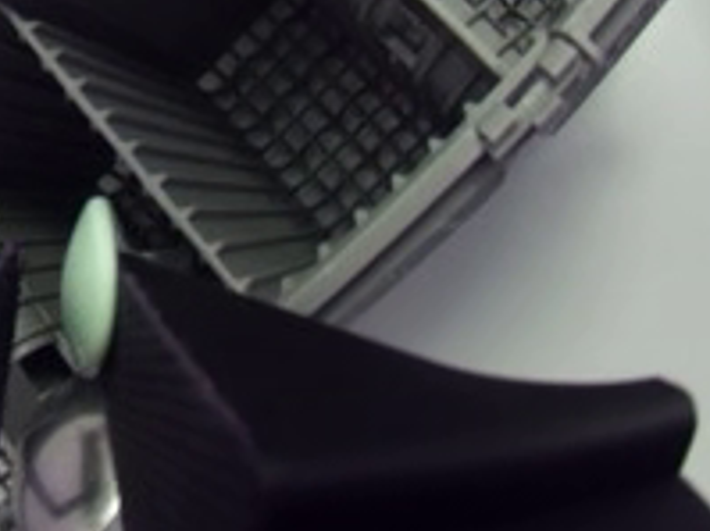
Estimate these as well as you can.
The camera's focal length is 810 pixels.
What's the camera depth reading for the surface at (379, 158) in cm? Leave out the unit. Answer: 22.0
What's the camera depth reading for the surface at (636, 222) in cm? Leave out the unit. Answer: 21.9
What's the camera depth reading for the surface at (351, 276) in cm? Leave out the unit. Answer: 11.2
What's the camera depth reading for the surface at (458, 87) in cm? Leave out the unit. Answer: 13.1
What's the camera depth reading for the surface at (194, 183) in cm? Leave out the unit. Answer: 13.7
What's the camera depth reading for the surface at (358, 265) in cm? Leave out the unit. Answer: 11.1
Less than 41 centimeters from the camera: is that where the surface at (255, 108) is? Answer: yes
